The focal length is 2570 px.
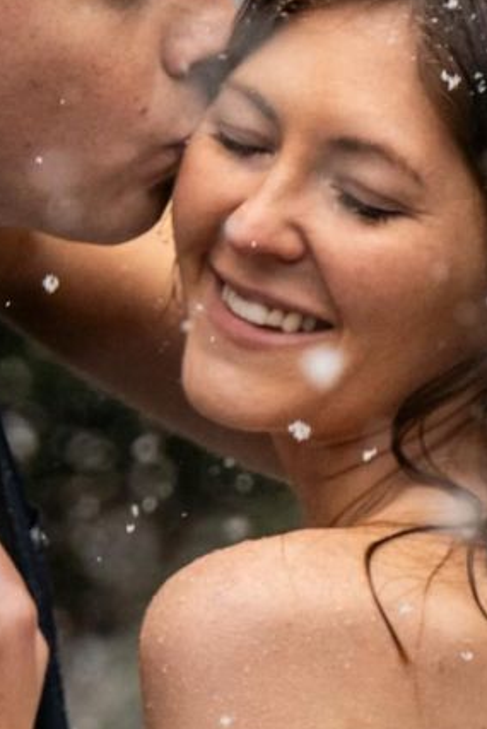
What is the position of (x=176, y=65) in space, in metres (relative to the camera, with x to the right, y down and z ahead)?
(-0.08, -0.34, 2.96)

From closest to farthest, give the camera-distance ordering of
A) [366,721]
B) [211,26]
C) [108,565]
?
1. [366,721]
2. [211,26]
3. [108,565]

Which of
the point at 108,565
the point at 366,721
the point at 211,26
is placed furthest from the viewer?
the point at 108,565

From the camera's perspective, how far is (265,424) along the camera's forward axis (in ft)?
9.23

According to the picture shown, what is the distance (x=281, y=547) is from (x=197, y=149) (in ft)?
1.71

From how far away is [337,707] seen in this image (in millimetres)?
2500

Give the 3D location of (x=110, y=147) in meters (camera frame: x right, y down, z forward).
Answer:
(-0.15, -0.25, 2.98)

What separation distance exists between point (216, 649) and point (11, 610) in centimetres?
44

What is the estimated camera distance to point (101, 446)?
19.5 feet

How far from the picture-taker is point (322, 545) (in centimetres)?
259

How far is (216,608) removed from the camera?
253cm

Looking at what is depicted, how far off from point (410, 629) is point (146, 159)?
74 cm

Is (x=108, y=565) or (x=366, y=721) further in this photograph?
(x=108, y=565)

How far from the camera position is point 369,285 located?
2.70 metres

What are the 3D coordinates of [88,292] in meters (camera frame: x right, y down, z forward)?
(-0.22, -0.10, 3.62)

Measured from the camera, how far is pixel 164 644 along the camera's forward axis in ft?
8.35

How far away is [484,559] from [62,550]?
3.52 metres

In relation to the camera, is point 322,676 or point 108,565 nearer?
point 322,676

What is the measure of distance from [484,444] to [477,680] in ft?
1.22

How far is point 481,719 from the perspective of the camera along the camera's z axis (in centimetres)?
254

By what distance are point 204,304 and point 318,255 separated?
185mm

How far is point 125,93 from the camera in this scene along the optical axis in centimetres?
294
